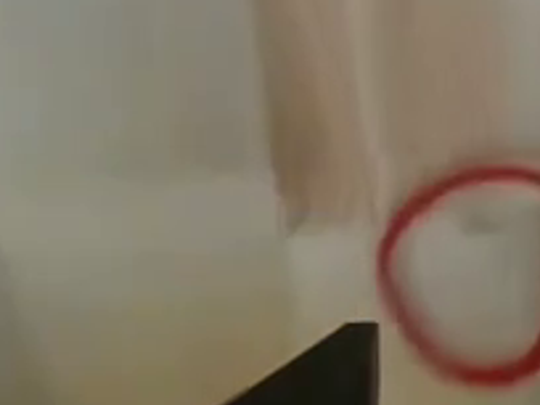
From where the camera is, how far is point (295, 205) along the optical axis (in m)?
0.136

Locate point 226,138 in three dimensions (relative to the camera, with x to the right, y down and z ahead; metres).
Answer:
(-0.006, -0.009, 0.132)

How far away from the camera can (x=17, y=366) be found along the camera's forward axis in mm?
150

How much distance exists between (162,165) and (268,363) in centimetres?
3.8

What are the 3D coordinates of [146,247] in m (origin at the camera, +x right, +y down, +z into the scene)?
(-0.018, 0.007, 0.140)

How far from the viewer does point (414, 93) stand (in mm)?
127

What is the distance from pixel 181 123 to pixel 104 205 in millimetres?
18

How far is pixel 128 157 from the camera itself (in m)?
0.135

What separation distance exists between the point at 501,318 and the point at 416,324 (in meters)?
0.014

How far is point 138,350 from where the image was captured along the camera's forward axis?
0.484 feet

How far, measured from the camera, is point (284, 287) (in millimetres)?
141

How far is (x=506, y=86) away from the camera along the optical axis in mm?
126

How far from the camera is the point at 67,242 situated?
0.141m

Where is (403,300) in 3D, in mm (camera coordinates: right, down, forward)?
(22, 16, 141)

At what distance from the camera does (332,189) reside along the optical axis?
13.4 centimetres

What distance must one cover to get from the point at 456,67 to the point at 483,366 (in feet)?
0.174
